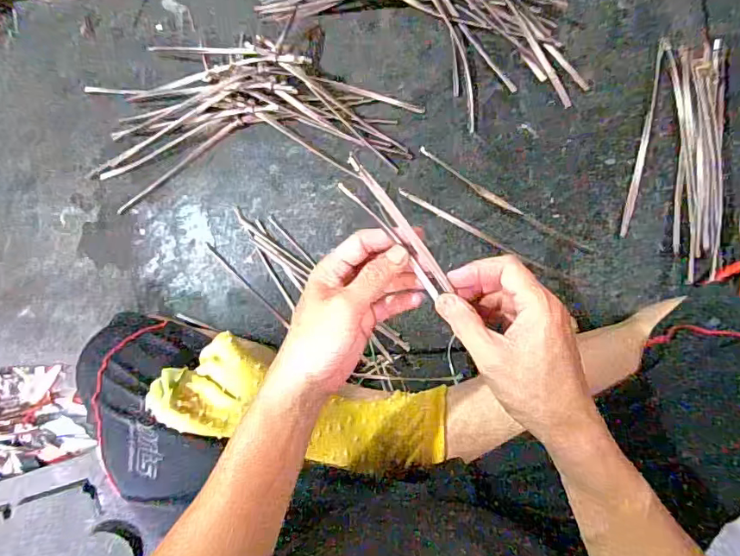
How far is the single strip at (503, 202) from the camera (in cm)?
58.9
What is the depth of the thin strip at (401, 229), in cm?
36.9
